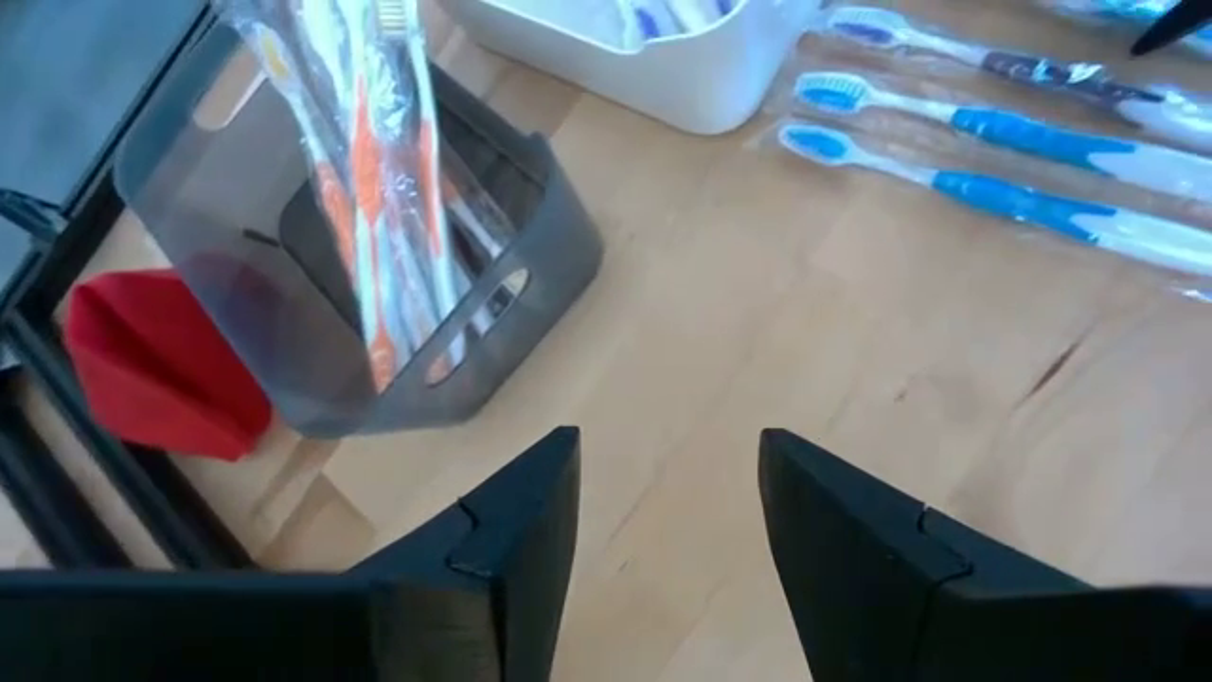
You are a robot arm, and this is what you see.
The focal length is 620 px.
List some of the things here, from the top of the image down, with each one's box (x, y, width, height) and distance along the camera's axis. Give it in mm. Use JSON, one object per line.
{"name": "white plastic container", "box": [441, 0, 379, 135], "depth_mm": 238}
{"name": "gray plastic basket", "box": [116, 27, 486, 411], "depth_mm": 331}
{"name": "blue toothbrush", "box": [795, 72, 417, 129], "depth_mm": 221}
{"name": "blue toothbrush", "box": [778, 123, 434, 154], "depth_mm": 220}
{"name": "red cloth", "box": [64, 269, 207, 191], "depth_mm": 283}

